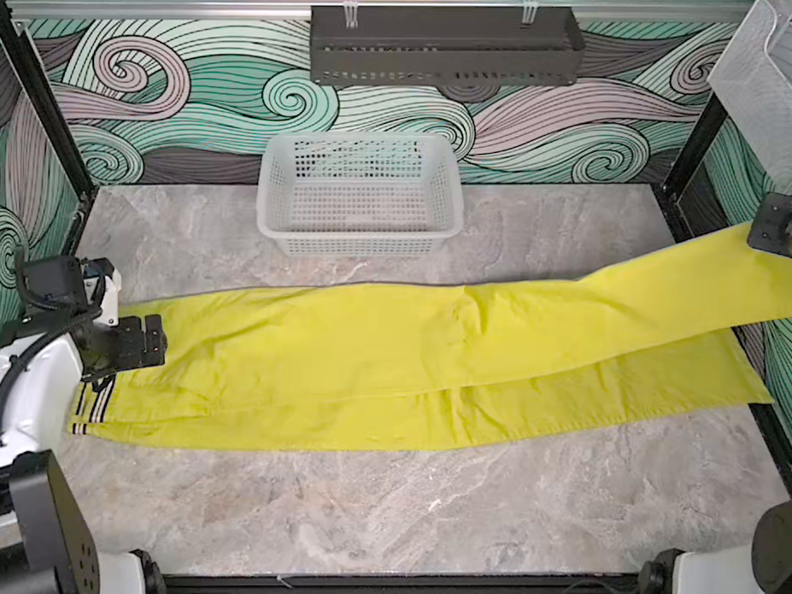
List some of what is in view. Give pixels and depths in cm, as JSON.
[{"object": "white plastic mesh basket", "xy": [325, 196], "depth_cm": 121.4}]
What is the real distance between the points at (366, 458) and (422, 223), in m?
0.457
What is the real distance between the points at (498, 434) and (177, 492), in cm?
46.2
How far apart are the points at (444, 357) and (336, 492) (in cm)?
25.8
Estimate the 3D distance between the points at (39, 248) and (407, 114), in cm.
71.1
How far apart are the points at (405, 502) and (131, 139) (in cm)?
81.9
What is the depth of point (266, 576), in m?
0.796
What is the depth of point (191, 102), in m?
1.125
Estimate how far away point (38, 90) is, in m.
1.069
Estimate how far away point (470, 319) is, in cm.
100.2
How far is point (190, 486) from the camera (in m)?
0.866
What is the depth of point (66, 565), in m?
0.427
